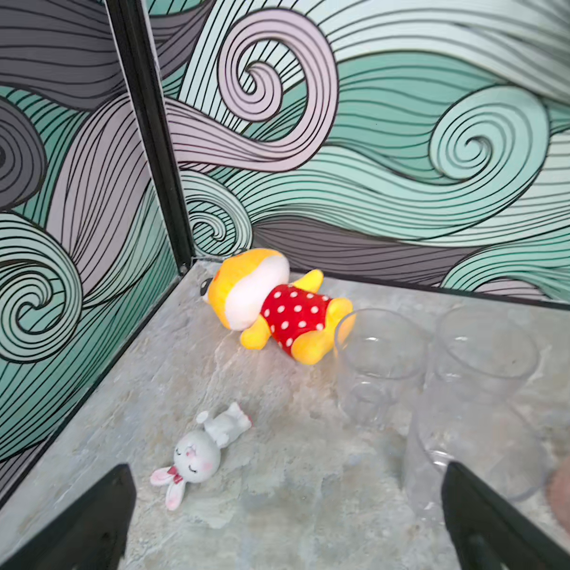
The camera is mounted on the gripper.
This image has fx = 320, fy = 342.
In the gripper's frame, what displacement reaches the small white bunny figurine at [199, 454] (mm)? It's 75 millimetres to the left, 154 millimetres down and 129 millimetres forward.
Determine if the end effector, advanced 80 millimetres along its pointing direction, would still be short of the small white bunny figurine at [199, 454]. Yes
